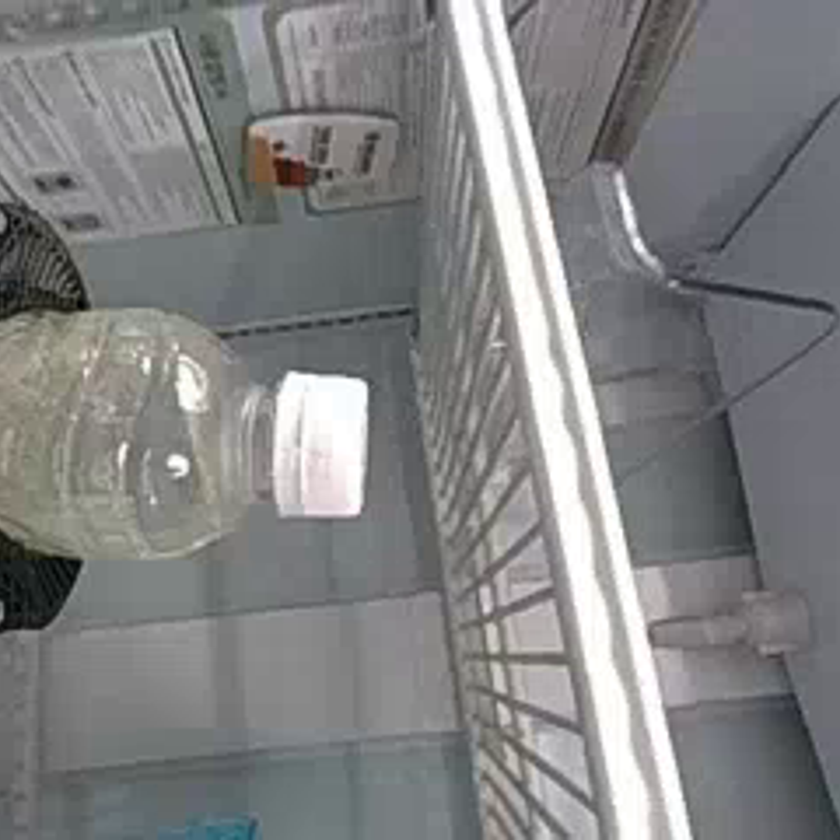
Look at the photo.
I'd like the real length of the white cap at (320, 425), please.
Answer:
2.9 cm
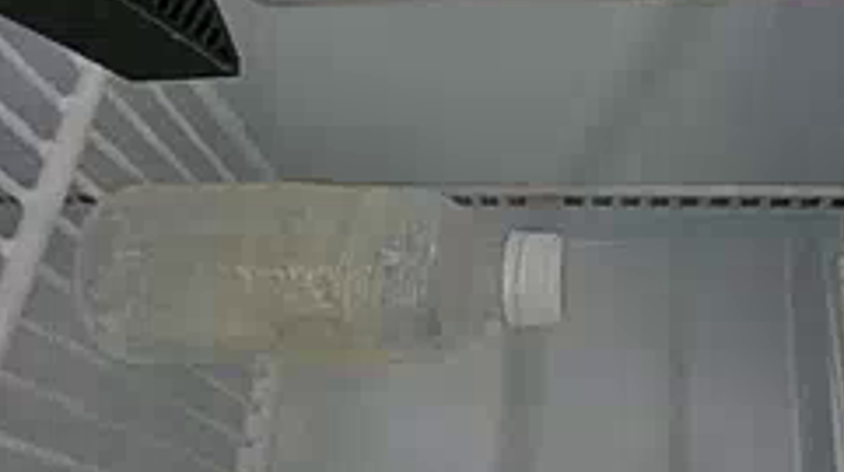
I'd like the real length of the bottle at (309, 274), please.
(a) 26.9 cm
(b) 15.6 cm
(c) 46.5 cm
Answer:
b
